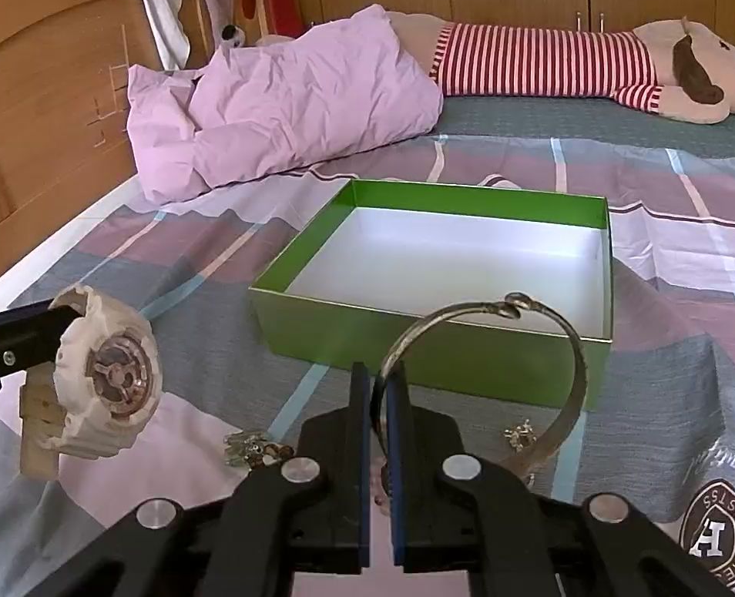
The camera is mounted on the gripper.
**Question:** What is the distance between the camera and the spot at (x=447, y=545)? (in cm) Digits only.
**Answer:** 6.9

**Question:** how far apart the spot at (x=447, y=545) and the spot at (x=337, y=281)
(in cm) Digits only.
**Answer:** 41.3

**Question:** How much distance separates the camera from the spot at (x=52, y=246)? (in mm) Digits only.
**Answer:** 614

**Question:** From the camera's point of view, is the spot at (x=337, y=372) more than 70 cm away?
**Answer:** no

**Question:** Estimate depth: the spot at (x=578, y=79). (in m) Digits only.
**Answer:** 0.887

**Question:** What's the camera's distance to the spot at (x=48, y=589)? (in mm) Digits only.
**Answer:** 49

